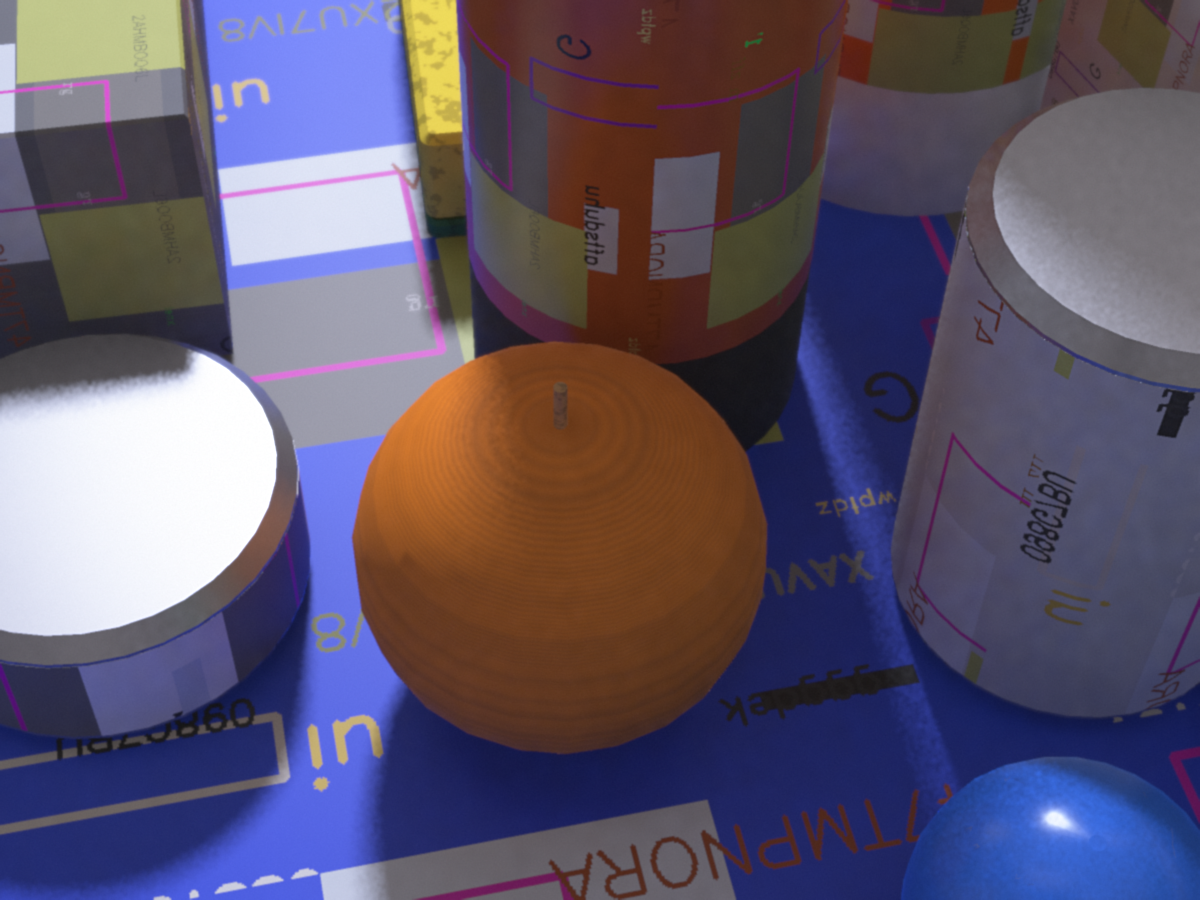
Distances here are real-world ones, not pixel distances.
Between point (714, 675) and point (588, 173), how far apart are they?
0.097 metres

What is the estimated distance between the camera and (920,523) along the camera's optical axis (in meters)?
0.394

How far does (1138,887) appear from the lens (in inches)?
12.57

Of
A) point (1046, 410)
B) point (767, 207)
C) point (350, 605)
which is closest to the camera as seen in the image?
point (1046, 410)

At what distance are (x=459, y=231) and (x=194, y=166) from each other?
0.087 meters

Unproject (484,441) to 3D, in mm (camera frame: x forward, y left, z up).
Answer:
(354, 21, 2)

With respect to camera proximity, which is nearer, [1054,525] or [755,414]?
[1054,525]

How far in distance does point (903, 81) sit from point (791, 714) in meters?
0.157

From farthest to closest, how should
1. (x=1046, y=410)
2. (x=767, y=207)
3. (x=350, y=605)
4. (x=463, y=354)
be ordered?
(x=463, y=354) > (x=350, y=605) > (x=767, y=207) > (x=1046, y=410)

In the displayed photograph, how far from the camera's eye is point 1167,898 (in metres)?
0.320

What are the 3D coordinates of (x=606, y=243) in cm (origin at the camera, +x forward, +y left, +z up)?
(38.4, -0.1, 4.0)

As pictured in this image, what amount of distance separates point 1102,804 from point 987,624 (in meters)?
0.065

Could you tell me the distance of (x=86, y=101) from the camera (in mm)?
408

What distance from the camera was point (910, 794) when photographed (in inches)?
15.44

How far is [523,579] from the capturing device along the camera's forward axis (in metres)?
0.345

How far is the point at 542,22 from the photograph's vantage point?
349 mm

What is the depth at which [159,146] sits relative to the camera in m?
0.411

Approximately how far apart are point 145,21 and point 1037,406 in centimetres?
21.2

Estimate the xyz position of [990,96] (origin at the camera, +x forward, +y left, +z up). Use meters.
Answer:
(0.470, -0.093, 0.084)

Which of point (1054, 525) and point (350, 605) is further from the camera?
point (350, 605)

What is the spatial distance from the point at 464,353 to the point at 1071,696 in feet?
0.532

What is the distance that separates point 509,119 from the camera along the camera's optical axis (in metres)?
0.373
